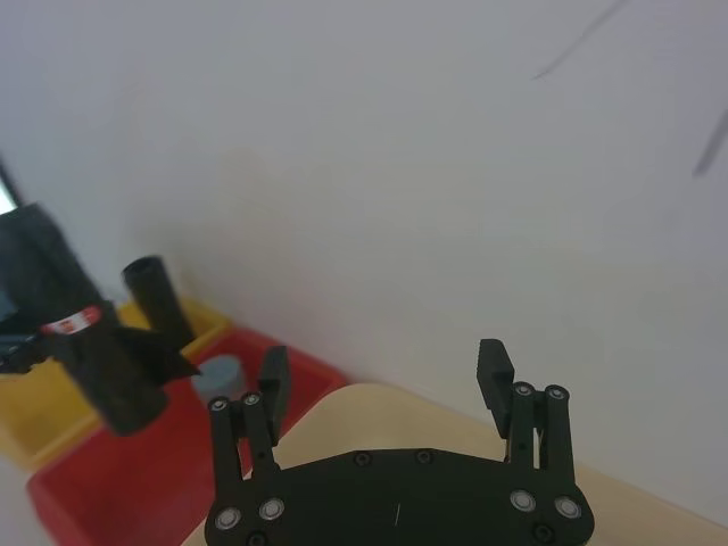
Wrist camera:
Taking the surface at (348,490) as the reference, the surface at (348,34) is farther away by 6.4 inches.
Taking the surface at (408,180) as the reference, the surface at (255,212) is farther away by 4.7 inches.
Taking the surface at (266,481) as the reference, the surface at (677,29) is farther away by 2.7 inches.
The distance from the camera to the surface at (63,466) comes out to 15.9 inches.
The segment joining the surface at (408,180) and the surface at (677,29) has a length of 6.1 inches.
